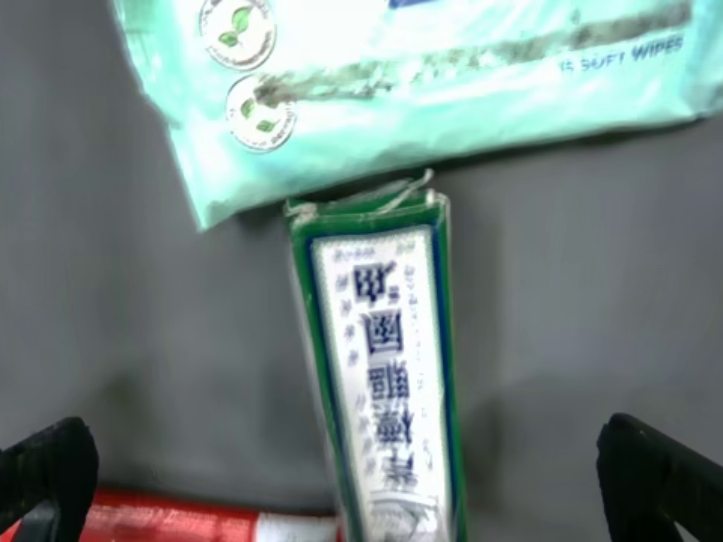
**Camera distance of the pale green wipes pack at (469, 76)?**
9.1 cm

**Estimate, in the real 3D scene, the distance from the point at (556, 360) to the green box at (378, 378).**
5.6 cm

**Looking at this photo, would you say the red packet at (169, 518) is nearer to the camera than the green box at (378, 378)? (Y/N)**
N

